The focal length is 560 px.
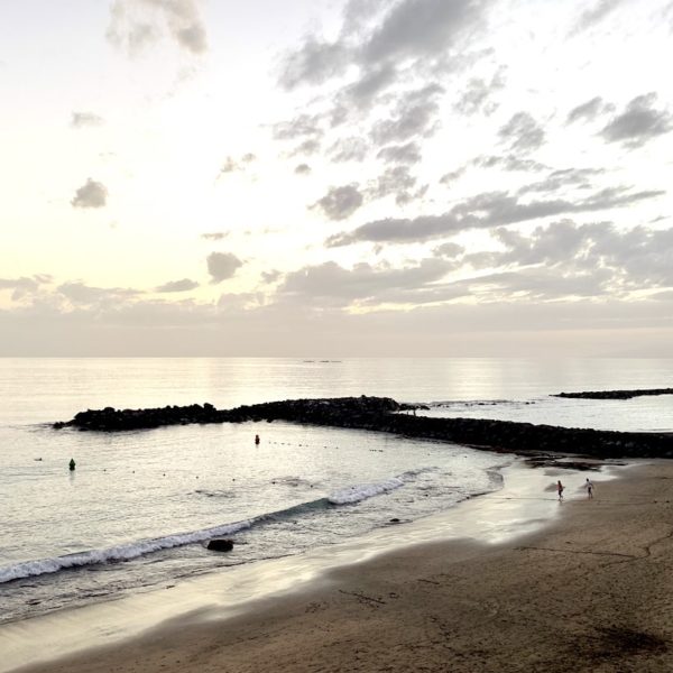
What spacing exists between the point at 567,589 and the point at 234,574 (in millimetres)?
10480

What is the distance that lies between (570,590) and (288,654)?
8087mm

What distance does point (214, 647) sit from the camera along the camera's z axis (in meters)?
13.2

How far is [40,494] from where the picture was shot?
3238cm

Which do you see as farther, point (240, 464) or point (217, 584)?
point (240, 464)

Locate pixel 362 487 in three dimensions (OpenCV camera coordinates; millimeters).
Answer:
(1573, 9002, 33531)

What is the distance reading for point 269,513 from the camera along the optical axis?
27750 mm

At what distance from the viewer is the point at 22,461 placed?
145 ft

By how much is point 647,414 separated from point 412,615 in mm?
77119

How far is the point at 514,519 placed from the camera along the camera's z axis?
25141 millimetres

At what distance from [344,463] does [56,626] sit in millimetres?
29641

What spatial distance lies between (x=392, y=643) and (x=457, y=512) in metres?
15.7

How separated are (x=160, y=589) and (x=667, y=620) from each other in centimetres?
1408

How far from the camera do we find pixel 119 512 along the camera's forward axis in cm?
2819

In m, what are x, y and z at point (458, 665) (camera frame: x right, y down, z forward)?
(2.47, 6.67, 11.39)

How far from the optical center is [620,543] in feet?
65.4

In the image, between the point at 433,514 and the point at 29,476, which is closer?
the point at 433,514

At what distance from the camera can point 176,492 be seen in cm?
3266

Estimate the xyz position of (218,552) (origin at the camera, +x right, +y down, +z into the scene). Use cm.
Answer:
(-458, 836, 2177)

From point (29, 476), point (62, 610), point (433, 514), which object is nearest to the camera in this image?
point (62, 610)

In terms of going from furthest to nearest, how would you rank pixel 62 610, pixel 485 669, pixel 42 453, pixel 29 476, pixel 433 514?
1. pixel 42 453
2. pixel 29 476
3. pixel 433 514
4. pixel 62 610
5. pixel 485 669

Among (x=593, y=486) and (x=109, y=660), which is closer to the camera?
(x=109, y=660)

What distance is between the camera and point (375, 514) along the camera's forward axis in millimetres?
27906
